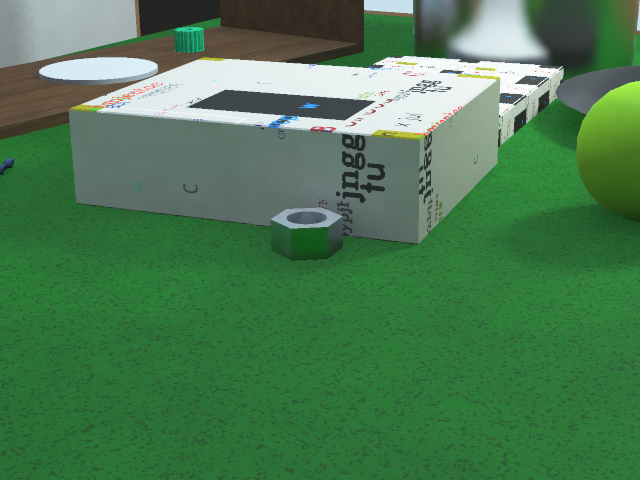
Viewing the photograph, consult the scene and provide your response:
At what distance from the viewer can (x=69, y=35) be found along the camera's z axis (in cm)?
145.7

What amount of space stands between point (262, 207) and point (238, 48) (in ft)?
1.635

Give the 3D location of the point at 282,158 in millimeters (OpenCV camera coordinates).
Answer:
(-20, -43, 633)

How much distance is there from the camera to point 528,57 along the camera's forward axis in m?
0.972

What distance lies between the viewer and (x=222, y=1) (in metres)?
1.229

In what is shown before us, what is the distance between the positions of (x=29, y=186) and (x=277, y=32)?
51.3cm

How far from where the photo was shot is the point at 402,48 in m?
1.155

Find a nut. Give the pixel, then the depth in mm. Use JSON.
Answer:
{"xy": [306, 233], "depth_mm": 595}

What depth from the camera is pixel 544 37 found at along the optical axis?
38.02 inches

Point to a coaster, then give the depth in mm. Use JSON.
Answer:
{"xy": [98, 71], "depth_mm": 1000}

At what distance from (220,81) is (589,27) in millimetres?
371

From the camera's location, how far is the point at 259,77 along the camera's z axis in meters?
0.750

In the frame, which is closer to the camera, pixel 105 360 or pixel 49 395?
pixel 49 395

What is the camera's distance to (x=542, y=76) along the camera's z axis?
91.5cm

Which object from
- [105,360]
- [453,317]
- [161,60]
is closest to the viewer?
[105,360]

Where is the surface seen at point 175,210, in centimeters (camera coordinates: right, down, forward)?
(-8.1, -1.7, 66.8)

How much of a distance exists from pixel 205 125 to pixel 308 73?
0.135 meters

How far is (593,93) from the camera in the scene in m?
0.891

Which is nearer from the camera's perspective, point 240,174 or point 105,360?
point 105,360
